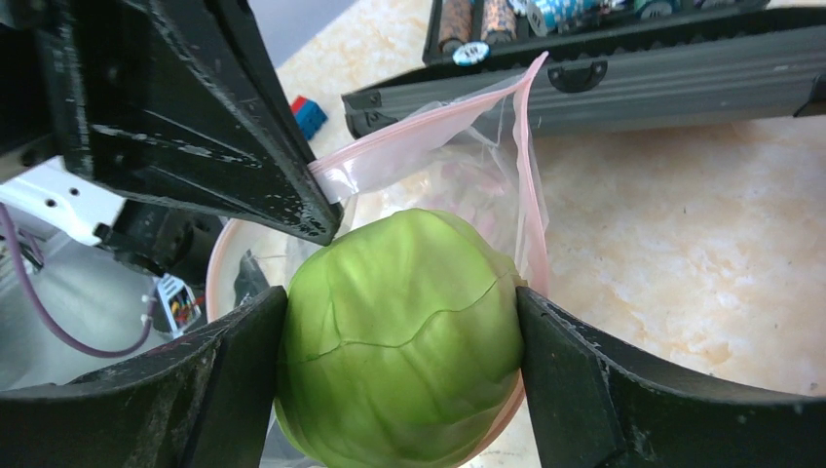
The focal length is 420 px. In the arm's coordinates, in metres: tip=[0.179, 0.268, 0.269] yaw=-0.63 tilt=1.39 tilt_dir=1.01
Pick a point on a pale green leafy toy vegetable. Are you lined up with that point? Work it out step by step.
Pale green leafy toy vegetable: at (399, 356)
Spot straight below the gripper: (402, 295)
Error right in the image ≈ 0.009 m
Error up in the image ≈ -0.028 m
Image right, in the arm's axes = (cos(yaw), sin(yaw)) = (cos(-0.63), sin(-0.63)) = (0.808, -0.589)
Image up, in the arm's axes = (-sin(yaw), cos(yaw)) = (0.589, 0.808)
Move = error right * image right + error up * image up = 0.009 * (0.808, -0.589) + (-0.028) * (0.589, 0.808) = (-0.009, -0.028) m
New position = tip + move = (0.179, 0.268) + (-0.009, -0.028) = (0.170, 0.240) m
Length of the move = sqrt((-0.009)^2 + (-0.028)^2) = 0.029 m
Lined up (within 0.02 m)? 0.029 >= 0.02, so no
